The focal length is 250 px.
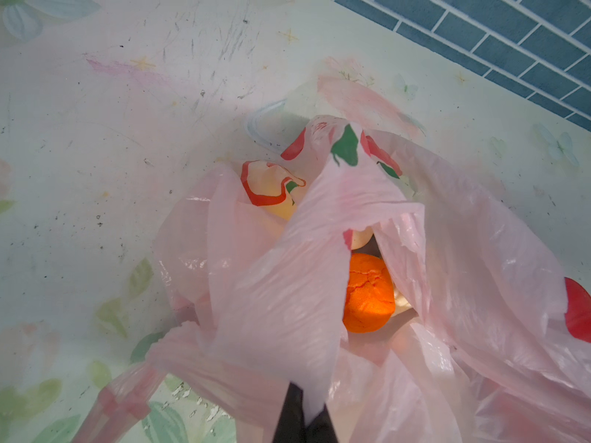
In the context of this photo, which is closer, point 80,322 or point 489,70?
point 80,322

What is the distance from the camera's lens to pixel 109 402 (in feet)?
0.57

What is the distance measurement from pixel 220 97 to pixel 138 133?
0.10 m

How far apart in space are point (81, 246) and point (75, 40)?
0.20 meters

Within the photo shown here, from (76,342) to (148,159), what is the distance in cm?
15.5

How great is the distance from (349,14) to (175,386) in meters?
0.53

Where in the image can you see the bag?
(283, 287)

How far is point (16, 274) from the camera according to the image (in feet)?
0.62

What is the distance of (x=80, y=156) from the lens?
0.762 ft

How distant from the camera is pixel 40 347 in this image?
17.7 centimetres

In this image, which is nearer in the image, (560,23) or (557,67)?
(560,23)

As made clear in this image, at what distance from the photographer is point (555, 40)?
0.46 m

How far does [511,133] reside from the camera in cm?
46.9

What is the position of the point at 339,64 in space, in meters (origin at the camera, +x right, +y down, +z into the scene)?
(0.066, -0.214, 0.382)

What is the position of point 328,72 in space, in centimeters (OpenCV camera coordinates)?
(4.8, -19.6, 36.8)

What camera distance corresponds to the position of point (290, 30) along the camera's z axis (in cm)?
37.3

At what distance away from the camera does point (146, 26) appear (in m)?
0.30
